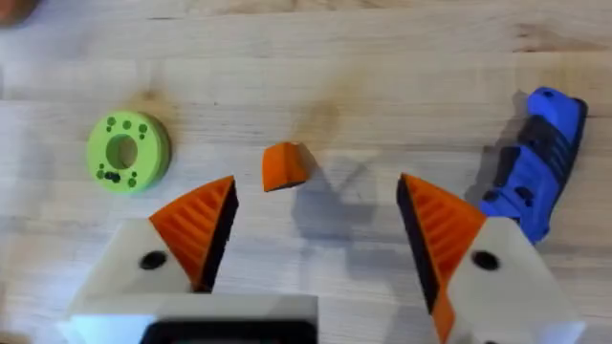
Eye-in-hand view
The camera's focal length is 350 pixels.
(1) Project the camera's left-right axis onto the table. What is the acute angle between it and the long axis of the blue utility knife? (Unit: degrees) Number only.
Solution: 66
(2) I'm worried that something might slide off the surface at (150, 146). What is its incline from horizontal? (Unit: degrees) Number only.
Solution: 1
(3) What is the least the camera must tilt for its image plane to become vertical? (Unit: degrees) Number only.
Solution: 79
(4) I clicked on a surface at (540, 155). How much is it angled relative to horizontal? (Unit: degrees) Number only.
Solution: 15
